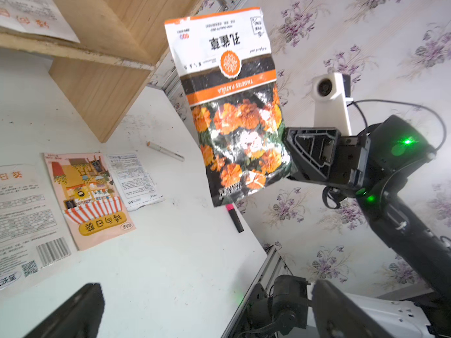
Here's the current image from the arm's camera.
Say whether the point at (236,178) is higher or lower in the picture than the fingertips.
Higher
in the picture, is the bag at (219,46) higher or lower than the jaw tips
Higher
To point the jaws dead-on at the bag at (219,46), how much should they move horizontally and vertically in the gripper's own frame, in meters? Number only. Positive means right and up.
(+0.010, +0.090)
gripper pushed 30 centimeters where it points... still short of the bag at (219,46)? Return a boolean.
False
